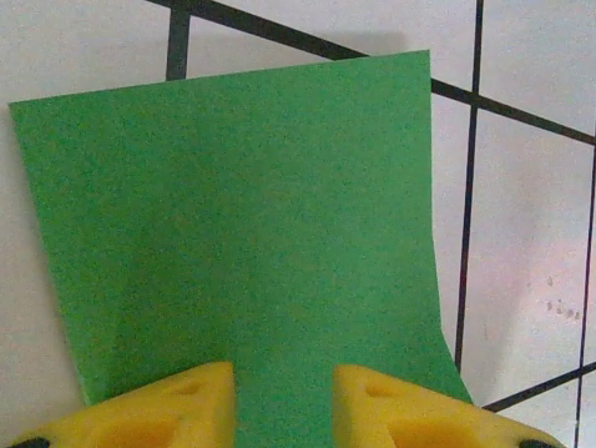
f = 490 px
**I want to know how far the paper at column 240, row 230 is from the camera.**
9.7 cm

**the camera and the point at column 576, row 433 less than 52 cm apart? (yes/no)**
yes

**Can you tell if the point at column 455, row 268 is more than 10 cm away from the camera? (yes/no)**
yes

**Is the point at column 592, row 313 nearer than 10 cm to the camera or not? (yes/no)**
no

**Need depth of the point at column 571, row 300 from the camera.**
21.0 cm

**How far into the scene is the point at column 34, row 276, counting from the camera?**
7.4 cm

**hey which is further back, the point at column 524, row 165 or the point at column 344, row 320**
the point at column 524, row 165

